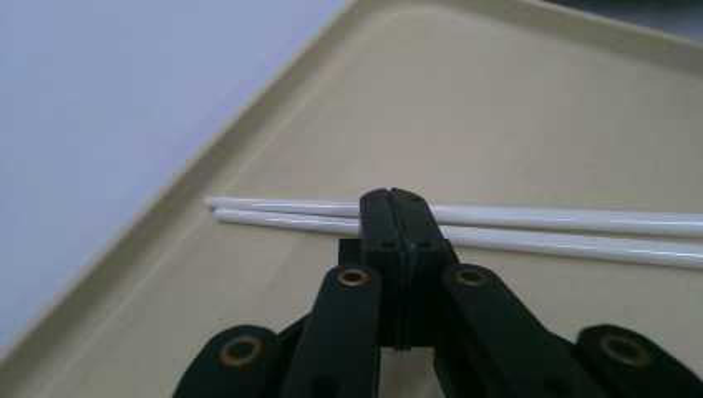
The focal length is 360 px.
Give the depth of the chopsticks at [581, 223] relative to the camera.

4.3 inches.

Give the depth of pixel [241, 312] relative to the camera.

4.2 inches.

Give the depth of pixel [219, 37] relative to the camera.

6.7 inches.

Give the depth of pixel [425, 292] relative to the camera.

2.6 inches.

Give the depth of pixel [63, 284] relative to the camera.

4.6 inches.

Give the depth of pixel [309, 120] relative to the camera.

5.4 inches.

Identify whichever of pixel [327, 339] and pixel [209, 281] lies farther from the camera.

Pixel [209, 281].

